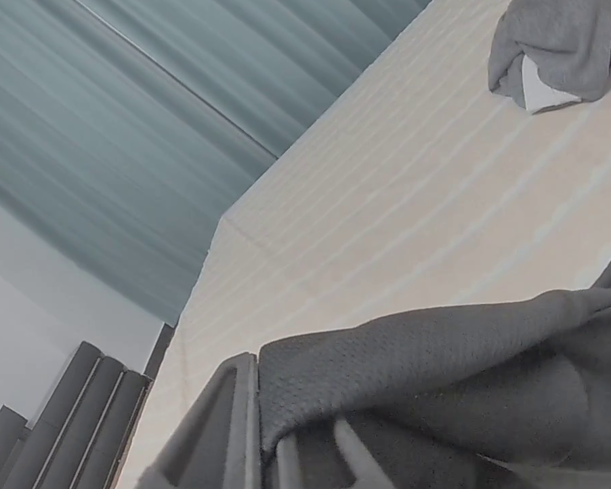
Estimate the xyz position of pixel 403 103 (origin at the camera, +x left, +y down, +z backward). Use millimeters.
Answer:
(-238, -320, -774)

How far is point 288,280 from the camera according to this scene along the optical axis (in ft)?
2.38

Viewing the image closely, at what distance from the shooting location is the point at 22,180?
1815 millimetres

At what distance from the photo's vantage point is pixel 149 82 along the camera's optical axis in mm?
1462

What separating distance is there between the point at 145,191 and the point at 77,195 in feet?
1.64

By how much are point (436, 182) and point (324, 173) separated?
0.43m

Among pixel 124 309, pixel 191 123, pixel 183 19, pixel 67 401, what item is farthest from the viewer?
pixel 124 309

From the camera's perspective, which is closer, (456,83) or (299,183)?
(456,83)

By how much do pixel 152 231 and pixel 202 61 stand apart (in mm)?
1092

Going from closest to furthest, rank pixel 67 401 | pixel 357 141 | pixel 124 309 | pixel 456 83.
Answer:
1. pixel 456 83
2. pixel 357 141
3. pixel 67 401
4. pixel 124 309

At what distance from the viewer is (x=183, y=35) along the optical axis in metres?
1.33

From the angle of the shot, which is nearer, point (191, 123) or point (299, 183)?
point (299, 183)

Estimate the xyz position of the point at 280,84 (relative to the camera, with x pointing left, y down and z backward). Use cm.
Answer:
(10.2, -72.4, -149.1)

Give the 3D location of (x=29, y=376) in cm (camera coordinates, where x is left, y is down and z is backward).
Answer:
(176.4, 96.6, -187.0)

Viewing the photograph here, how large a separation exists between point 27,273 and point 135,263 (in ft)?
2.53

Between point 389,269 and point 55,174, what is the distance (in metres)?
2.12

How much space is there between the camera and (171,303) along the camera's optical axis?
2.45 metres

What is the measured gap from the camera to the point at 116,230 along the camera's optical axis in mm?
2033

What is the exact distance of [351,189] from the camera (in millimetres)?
738

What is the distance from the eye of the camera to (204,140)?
5.435 feet

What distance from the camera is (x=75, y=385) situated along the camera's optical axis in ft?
6.19

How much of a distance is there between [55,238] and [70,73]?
1239mm

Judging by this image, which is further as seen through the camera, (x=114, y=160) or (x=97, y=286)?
(x=97, y=286)
